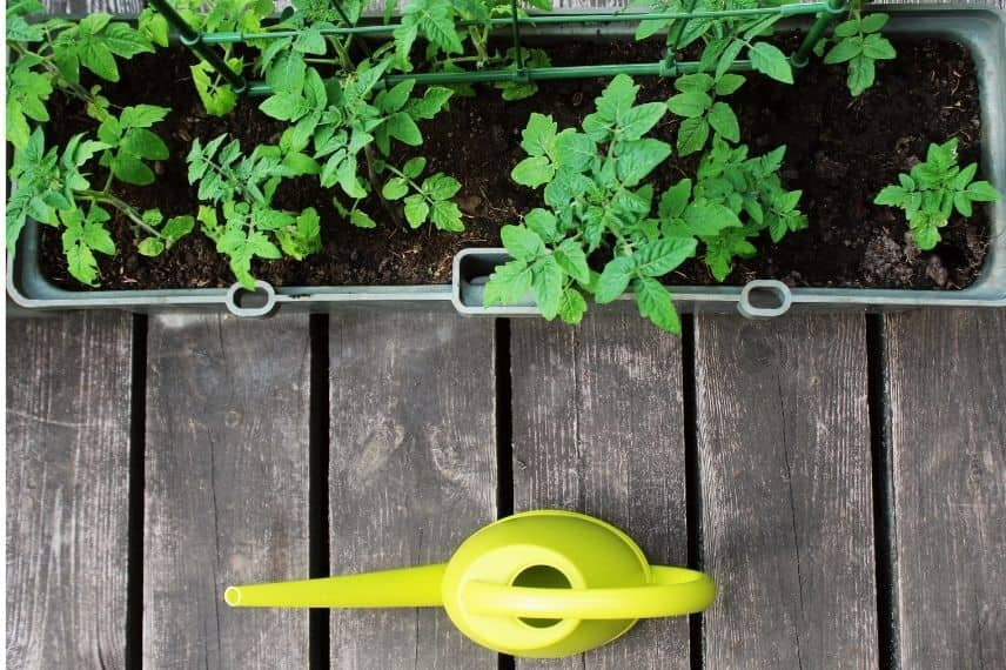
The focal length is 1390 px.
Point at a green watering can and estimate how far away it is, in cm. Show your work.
Location: (516, 584)
Edges: (223, 595), (710, 581)
Size in pixels = √((710 − 223)² + (595 − 581)²) = 487 px
Physical size ≈ 40.1 cm
Depth = focal length × physical size / size in pixels = 1390 × 40.1 / 487 = 114.5 cm
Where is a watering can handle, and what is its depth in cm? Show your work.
Location: (596, 601)
Edges: (467, 603), (713, 594)
Size in pixels = √((713 − 467)² + (603 − 594)²) = 246 px
Physical size ≈ 18.5 cm
Depth = focal length × physical size / size in pixels = 1390 × 18.5 / 246 = 104.5 cm
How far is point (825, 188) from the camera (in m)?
1.176
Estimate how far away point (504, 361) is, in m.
1.273
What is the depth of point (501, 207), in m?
1.188
